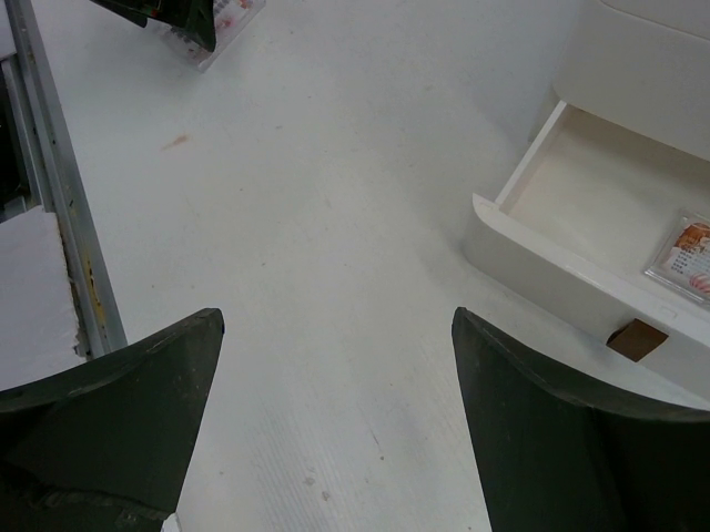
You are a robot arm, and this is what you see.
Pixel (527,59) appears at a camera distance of 41.7 cm.
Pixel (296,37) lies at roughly 46.9 cm from the camera.
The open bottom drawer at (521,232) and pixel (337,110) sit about 23.4 cm from each other.
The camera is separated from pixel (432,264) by 35.8 cm.
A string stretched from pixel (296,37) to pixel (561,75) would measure 29.6 cm.
